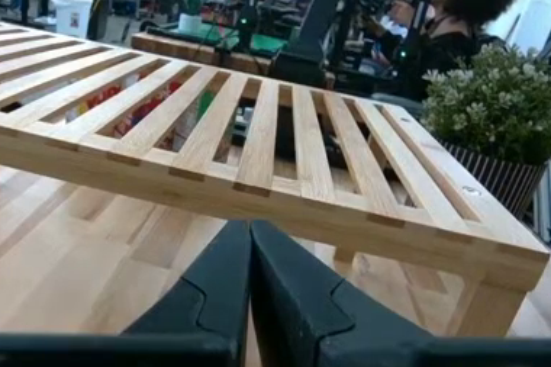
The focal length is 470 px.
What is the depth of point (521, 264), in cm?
18.5
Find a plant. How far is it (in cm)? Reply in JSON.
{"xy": [502, 105], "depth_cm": 51.5}
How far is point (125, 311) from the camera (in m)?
0.358
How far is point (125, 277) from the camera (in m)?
0.395
